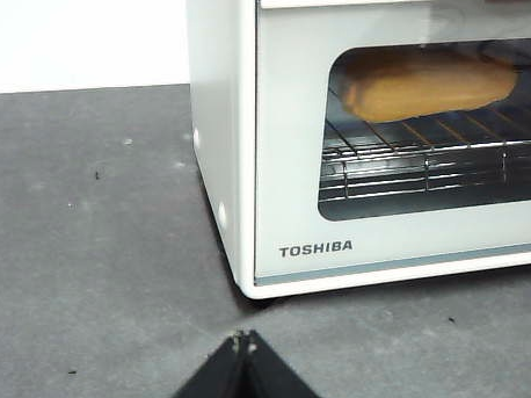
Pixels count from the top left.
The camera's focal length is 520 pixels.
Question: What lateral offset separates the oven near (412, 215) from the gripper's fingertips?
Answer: Should be 8.8 cm to the right.

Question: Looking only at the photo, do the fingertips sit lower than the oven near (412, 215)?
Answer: Yes.

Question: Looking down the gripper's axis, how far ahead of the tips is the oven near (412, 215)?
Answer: Approximately 16.1 cm.

